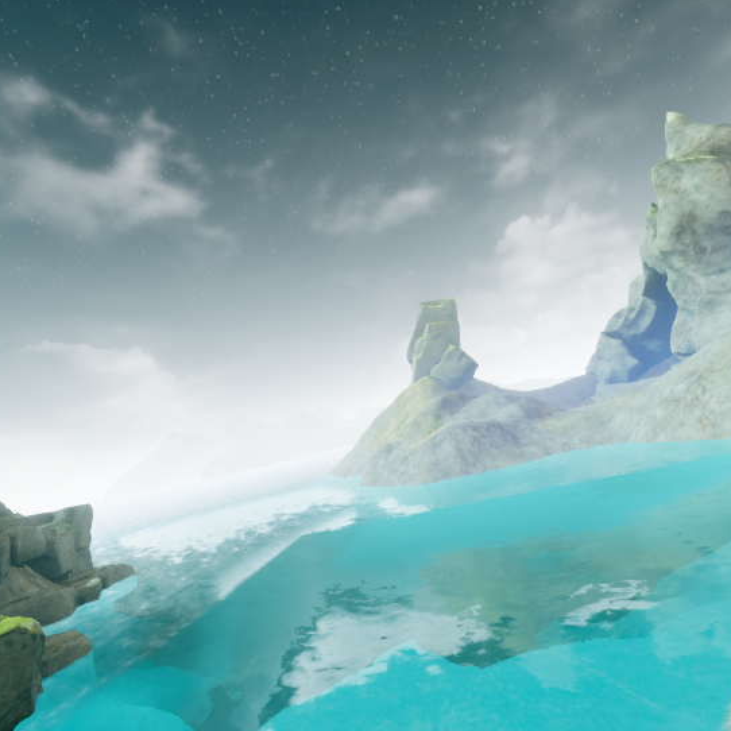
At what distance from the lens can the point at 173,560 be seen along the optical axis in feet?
206

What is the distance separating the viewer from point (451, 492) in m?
37.3

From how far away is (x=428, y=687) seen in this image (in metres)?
9.79

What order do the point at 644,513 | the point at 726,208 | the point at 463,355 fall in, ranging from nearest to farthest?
1. the point at 644,513
2. the point at 726,208
3. the point at 463,355

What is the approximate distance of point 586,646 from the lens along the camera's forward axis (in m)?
10.0

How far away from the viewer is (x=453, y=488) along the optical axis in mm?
37725

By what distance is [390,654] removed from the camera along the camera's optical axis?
1154 centimetres

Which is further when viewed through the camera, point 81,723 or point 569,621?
point 569,621

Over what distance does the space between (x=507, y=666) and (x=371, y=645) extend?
66.1ft

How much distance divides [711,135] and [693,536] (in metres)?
45.1

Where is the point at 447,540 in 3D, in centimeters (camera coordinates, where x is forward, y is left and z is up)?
(3249, -622, -1348)

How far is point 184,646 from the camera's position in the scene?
28983 mm

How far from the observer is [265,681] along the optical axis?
2291 cm

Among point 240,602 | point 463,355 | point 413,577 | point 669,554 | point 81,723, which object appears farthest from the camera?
point 463,355

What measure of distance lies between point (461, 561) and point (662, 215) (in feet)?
141

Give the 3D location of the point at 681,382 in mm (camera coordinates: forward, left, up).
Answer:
(35541, -25548, -1540)

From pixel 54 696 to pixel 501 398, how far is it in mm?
45317

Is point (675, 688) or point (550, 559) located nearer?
point (675, 688)

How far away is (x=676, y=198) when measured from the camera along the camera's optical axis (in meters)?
47.5

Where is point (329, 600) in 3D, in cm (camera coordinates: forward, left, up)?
(3181, 272, -1798)

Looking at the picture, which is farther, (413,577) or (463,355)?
(463,355)

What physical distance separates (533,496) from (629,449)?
991 centimetres

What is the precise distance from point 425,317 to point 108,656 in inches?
2528
